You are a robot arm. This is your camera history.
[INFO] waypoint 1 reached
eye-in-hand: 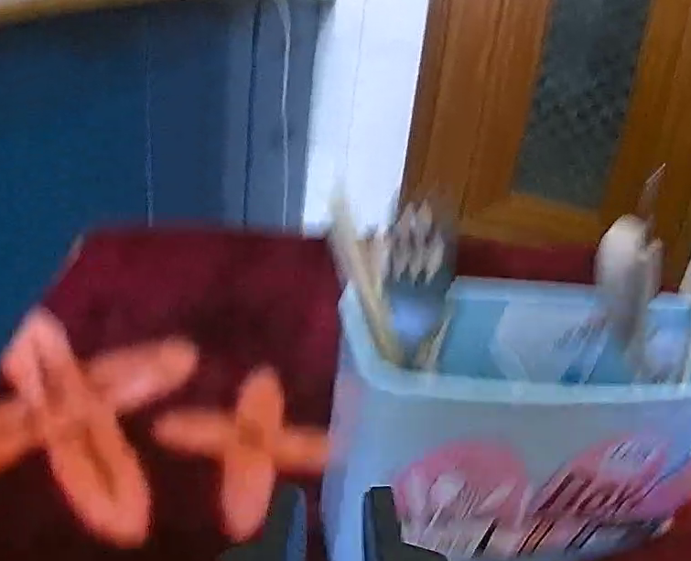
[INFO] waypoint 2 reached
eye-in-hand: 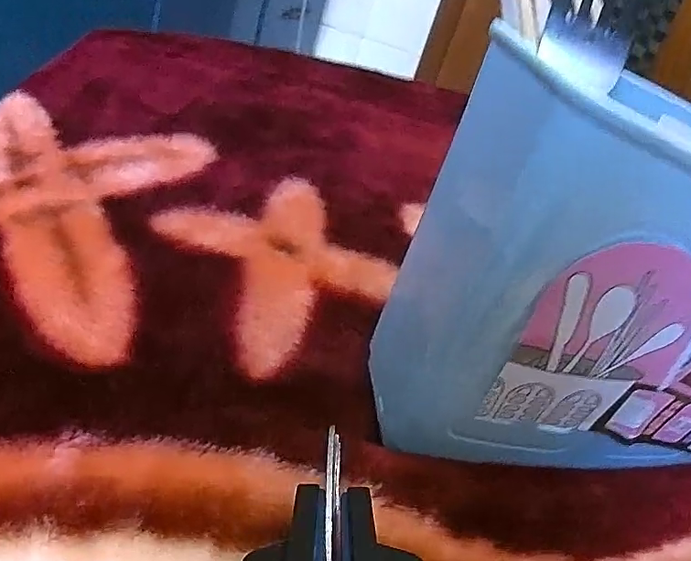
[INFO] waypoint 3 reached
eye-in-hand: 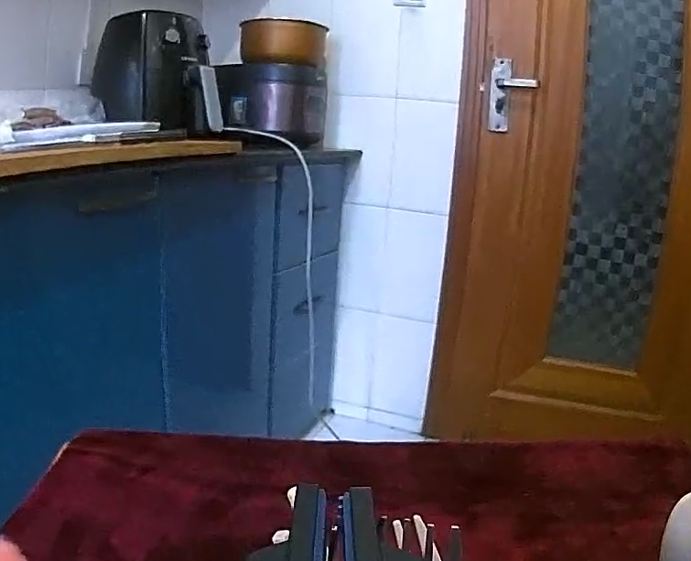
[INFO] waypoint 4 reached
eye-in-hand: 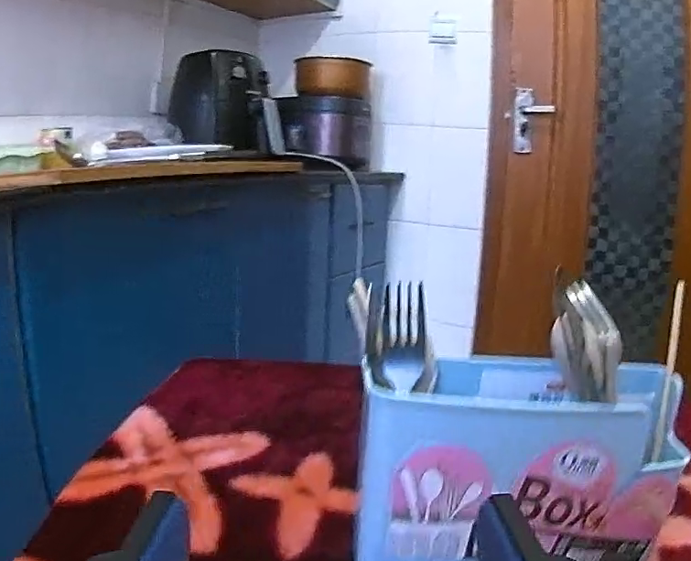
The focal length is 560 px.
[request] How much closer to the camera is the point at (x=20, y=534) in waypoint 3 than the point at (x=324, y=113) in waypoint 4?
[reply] 121.5 cm.
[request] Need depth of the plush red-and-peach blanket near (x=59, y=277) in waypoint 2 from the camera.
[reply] 17.3 cm.
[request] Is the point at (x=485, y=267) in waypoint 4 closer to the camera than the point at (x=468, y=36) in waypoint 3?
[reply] No.
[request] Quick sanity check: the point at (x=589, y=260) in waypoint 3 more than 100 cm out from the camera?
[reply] Yes.
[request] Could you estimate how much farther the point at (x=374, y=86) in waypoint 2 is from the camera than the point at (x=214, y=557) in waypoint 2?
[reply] 26.6 cm.
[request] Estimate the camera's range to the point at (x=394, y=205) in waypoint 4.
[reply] 171.3 cm.
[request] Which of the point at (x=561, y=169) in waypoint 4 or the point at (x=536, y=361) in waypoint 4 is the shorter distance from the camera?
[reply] The point at (x=536, y=361) in waypoint 4.
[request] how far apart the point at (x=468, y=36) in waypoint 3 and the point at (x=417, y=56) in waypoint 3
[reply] 14.9 cm.
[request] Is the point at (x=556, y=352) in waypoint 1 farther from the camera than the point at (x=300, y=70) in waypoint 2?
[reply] No.
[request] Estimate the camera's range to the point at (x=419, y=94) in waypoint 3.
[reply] 140.3 cm.
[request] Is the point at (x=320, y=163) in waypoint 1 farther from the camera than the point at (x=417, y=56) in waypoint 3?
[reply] Yes.
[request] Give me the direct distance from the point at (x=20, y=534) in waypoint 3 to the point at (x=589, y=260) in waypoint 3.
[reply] 130.7 cm.
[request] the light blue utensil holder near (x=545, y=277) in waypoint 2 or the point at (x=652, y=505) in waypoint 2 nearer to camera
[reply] The light blue utensil holder near (x=545, y=277) in waypoint 2.
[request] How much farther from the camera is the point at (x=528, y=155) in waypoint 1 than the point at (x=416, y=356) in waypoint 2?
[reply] 124.6 cm.
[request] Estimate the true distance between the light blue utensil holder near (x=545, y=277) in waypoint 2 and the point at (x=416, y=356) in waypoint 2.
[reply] 4.9 cm.
